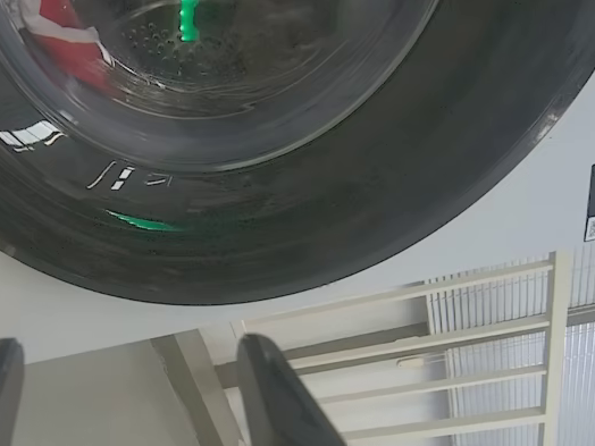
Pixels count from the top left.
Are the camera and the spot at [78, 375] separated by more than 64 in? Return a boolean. False
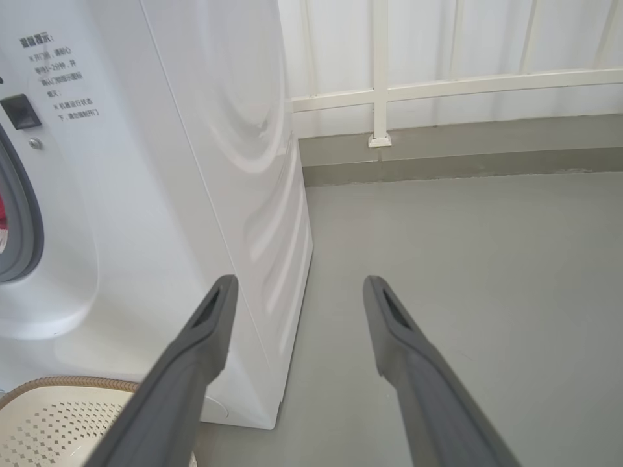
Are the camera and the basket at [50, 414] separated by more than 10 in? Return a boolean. True
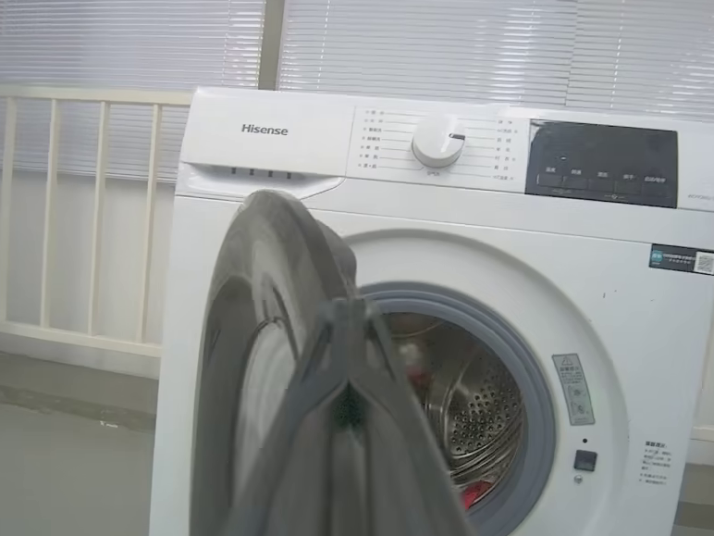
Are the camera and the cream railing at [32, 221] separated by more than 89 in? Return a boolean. False
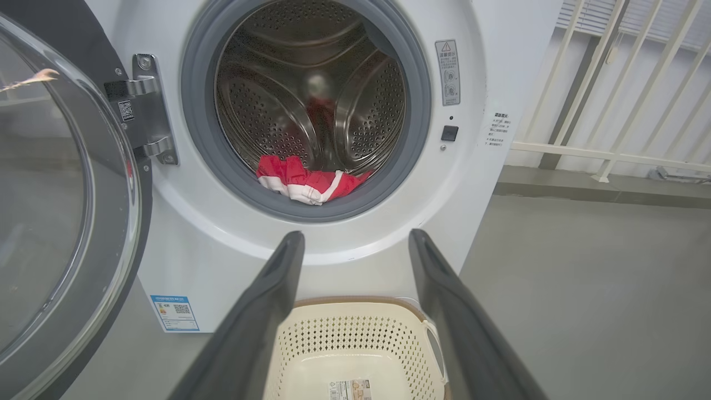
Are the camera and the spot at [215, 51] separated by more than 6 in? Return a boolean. True
